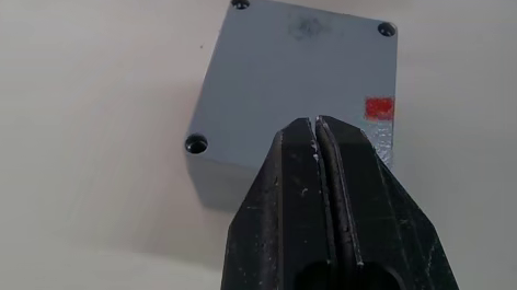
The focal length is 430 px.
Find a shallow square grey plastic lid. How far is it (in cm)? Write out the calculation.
Pixel: (288, 61)
Endpoints: (198, 101), (366, 111)
Apparent size = sqrt((366 - 198)**2 + (111 - 101)**2) = 168 px
Real size ~ 5.9 cm
Depth = focal length * real size / apparent size = 430 * 5.9 / 168 = 15.1 cm
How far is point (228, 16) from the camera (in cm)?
17.2
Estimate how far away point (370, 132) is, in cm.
14.8
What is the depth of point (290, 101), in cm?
15.3
